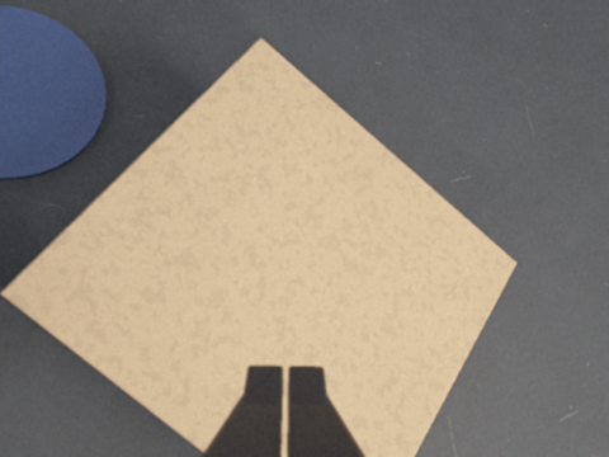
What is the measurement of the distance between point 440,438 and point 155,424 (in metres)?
0.15

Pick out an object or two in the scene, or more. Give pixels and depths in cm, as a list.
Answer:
- box (270, 265): 21.6 cm

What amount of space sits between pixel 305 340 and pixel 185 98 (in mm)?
160

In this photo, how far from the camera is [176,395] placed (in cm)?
19.1

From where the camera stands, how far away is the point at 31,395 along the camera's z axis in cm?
23.5

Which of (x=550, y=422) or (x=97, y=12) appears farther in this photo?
(x=550, y=422)

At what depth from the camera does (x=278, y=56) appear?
24.3 cm

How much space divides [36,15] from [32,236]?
11.8cm

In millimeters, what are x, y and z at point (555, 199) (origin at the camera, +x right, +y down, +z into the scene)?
(173, -20, 372)

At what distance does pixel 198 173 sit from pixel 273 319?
6.6 cm

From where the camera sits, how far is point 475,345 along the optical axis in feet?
1.05

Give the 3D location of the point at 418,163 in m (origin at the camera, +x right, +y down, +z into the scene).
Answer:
(0.072, -0.042, 0.340)

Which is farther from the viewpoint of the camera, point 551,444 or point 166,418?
point 551,444

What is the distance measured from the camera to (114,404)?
246 millimetres

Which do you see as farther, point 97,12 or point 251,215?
point 97,12

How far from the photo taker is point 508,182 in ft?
1.19

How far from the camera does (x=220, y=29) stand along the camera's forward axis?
31.6 centimetres

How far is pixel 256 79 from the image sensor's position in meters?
0.24
